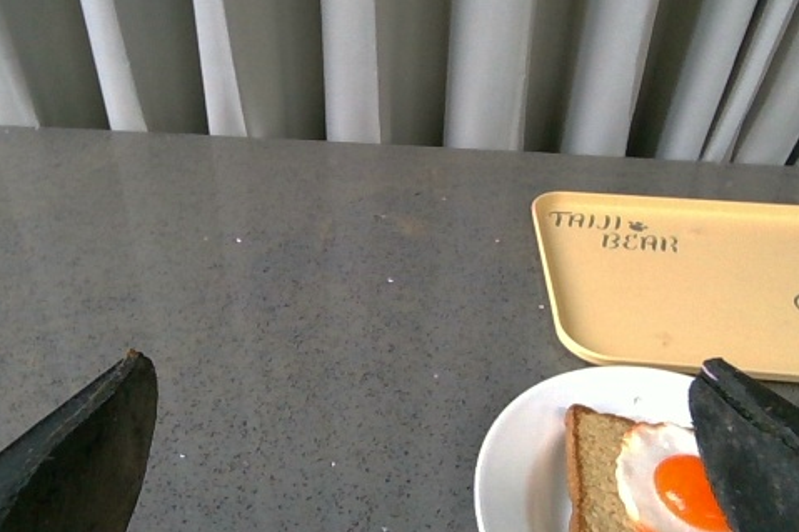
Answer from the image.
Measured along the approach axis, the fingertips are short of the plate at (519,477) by 0.154 metres.
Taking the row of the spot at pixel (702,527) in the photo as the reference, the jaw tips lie above it.
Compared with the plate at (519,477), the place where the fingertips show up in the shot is higher.
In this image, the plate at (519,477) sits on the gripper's right.
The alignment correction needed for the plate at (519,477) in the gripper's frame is 0.074 metres right and 0.209 metres down.
